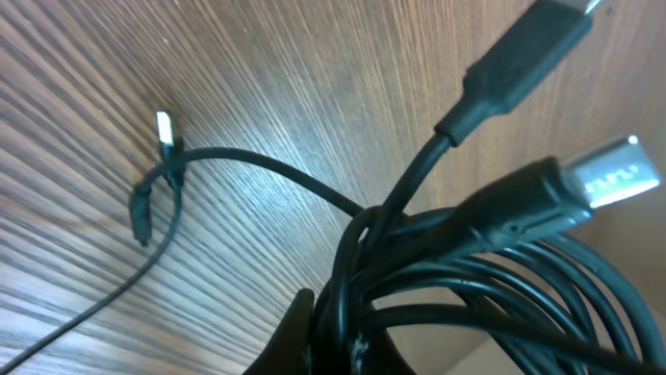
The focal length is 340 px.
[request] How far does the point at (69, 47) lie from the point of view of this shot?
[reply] 12.0 centimetres.
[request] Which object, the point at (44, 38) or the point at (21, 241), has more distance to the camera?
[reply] The point at (21, 241).
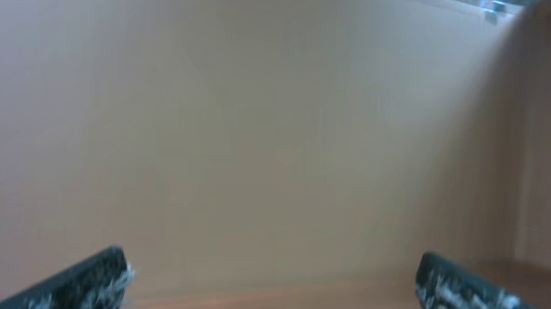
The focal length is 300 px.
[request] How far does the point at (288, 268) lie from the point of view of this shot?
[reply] 68.3 centimetres.
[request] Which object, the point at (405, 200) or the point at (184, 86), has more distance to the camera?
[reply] The point at (405, 200).
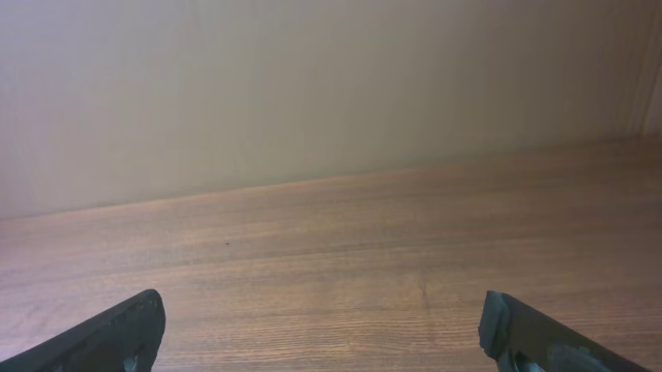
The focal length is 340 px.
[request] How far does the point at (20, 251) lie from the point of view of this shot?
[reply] 57.0 centimetres.
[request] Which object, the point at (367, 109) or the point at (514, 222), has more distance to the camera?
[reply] The point at (367, 109).
